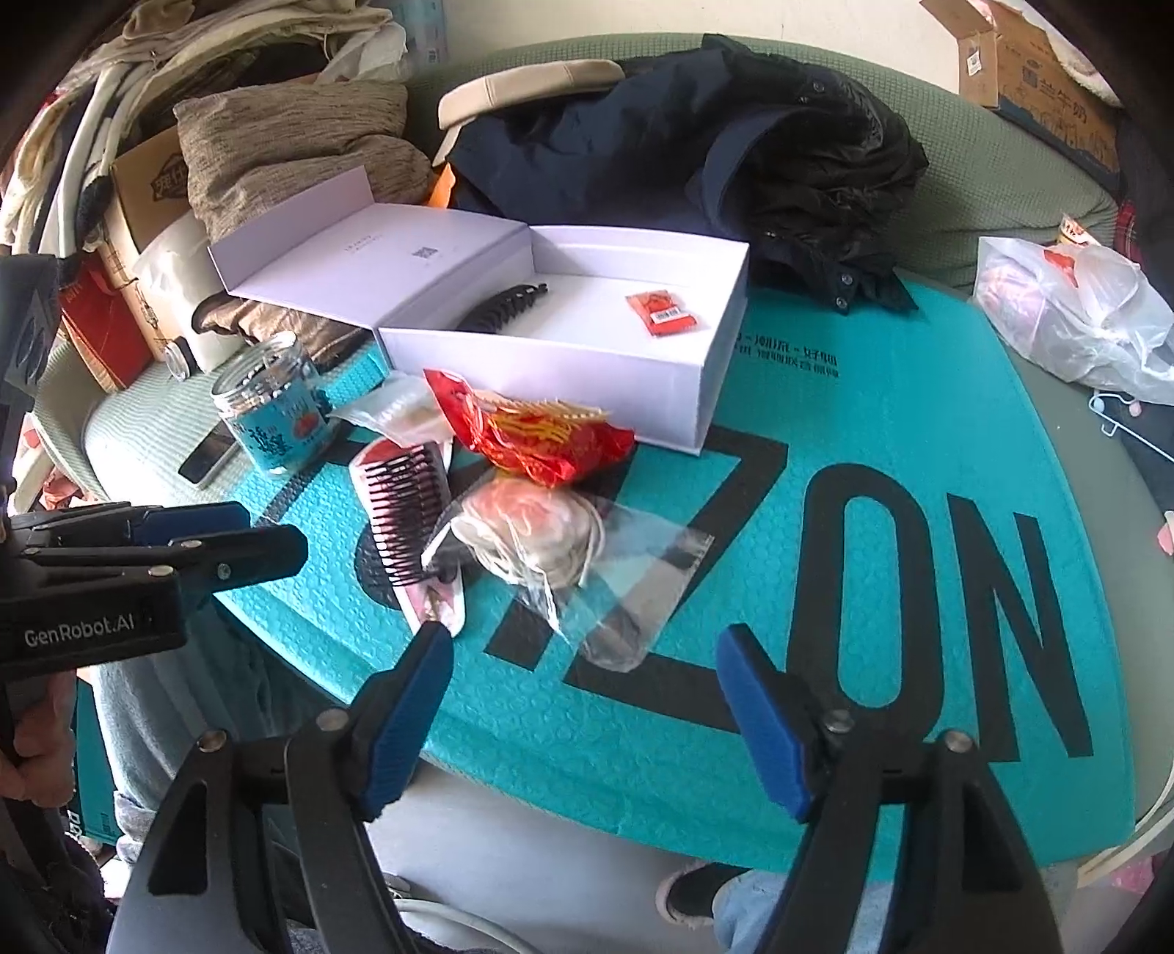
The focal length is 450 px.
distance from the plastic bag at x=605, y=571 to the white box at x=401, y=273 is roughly 29.5 cm
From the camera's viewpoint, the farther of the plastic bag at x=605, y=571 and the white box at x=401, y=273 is the white box.
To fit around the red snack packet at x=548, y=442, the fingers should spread 3.8 cm.
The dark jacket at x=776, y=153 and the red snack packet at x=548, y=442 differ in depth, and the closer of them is the red snack packet.
